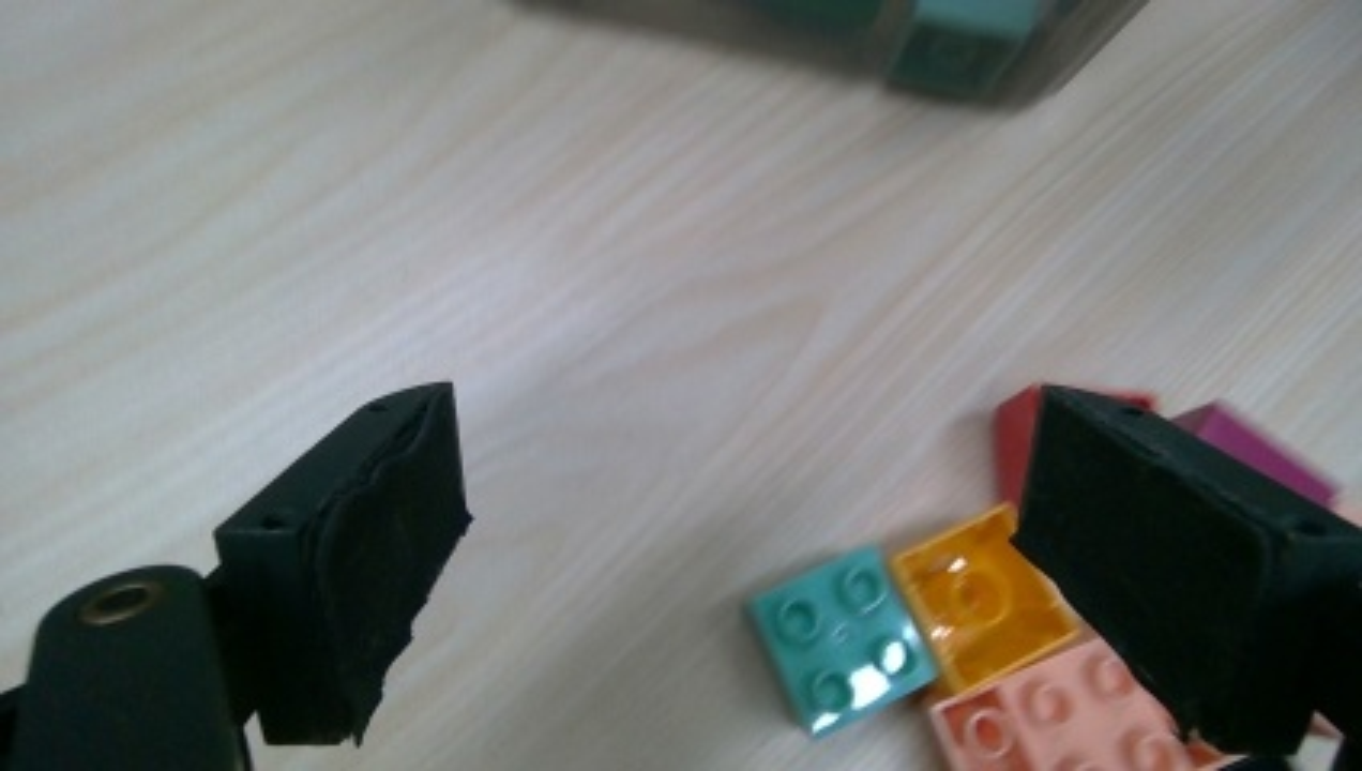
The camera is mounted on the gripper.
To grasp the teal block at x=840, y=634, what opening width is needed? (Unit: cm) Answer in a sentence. It's about 3.2 centimeters across.
